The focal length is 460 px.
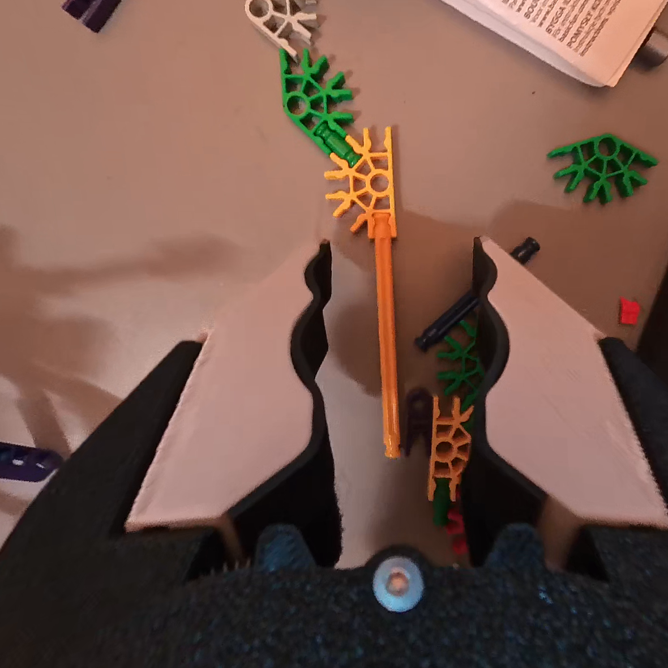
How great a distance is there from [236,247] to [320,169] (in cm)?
4.1

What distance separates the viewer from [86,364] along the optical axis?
0.18 metres

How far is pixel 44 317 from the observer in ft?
0.59

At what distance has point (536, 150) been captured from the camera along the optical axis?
0.483 ft

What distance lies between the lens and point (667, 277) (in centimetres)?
14.6

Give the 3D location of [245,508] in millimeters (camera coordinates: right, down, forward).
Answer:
(-11, 23, 68)

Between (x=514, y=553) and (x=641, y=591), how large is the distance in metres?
0.01

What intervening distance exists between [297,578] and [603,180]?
5.96 inches

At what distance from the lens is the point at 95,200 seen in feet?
0.56

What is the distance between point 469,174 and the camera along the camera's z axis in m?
0.15

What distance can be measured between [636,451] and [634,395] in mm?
12

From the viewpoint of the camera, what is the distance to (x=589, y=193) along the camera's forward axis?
0.14 meters

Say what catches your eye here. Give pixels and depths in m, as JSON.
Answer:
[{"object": "dark blue rod", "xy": [454, 317], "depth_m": 0.156}, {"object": "orange rod", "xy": [387, 335], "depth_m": 0.159}, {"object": "grey connector", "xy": [284, 17], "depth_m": 0.147}, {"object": "orange connector", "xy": [366, 182], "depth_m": 0.152}, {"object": "loose green connector", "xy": [602, 167], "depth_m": 0.140}]

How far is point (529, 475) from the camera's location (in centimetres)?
6.5

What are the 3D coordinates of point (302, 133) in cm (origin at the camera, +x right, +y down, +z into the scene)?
(-1.0, -7.2, 15.8)
